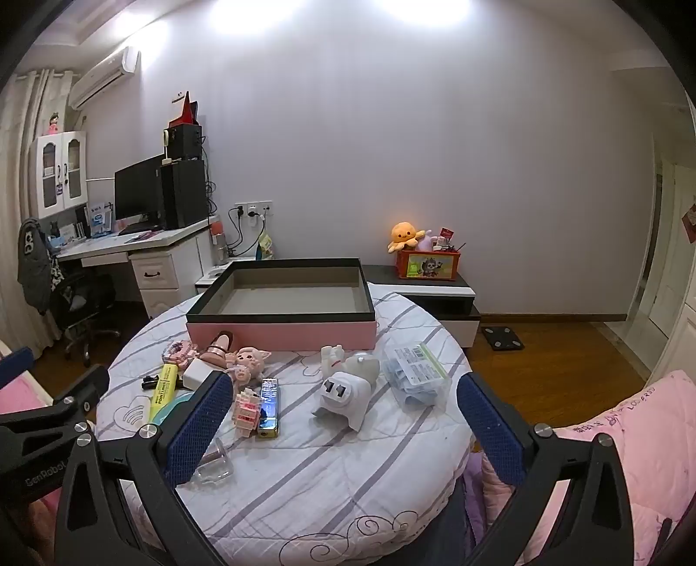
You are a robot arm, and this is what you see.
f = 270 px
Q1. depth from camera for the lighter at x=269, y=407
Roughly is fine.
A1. 0.3m

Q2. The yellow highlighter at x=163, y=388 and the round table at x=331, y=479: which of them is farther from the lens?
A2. the yellow highlighter

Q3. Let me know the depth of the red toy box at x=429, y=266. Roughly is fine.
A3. 1.4m

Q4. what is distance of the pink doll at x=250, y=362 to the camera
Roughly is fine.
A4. 0.3m

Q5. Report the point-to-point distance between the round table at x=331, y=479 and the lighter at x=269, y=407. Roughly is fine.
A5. 0.1m

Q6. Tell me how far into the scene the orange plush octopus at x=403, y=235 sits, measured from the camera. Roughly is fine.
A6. 1.4m

